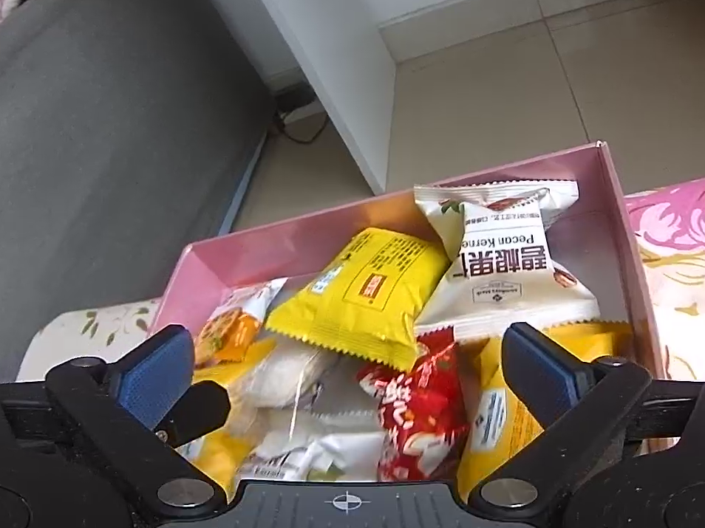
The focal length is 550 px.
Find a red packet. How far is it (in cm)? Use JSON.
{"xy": [415, 413], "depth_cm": 19.8}
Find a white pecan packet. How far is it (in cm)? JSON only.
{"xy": [504, 265], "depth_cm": 21.4}
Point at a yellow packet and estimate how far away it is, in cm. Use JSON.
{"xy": [371, 295], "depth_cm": 23.1}
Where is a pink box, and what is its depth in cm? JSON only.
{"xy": [312, 235], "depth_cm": 31.2}
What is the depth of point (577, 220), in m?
0.264
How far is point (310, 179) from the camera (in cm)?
97.3
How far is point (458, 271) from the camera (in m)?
0.222
